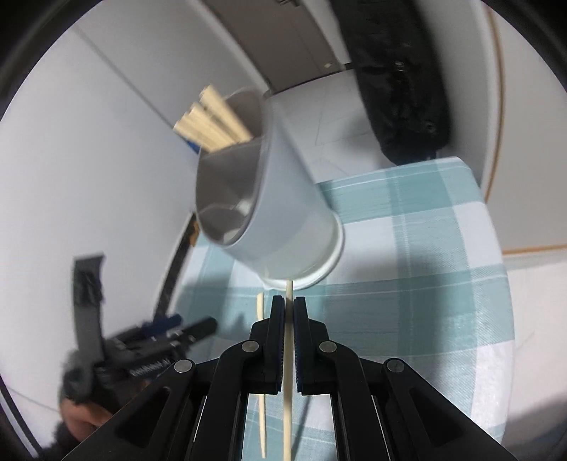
**Question:** Less than 200 centimetres between the lens and the spot at pixel (x=198, y=232)? Format: JSON
**Answer:** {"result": true}

**Question:** what is distance of the spot at pixel (x=271, y=386) to the camera
Answer in cm. Format: JSON
**Answer:** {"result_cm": 6.4}

**Question:** Where along the depth axis is the spot at pixel (x=335, y=141), counting from the camera? Answer in cm. Format: JSON
**Answer:** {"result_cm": 105.7}

**Question:** In three-dimensional space, how far apart are the spot at pixel (x=271, y=386) and the spot at pixel (x=335, y=141)? Answer in cm. Format: JSON
**Answer:** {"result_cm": 119.2}

**Question:** What depth does the camera see the spot at pixel (x=402, y=135) at? Answer in cm. Format: JSON
**Answer:** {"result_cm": 32.8}

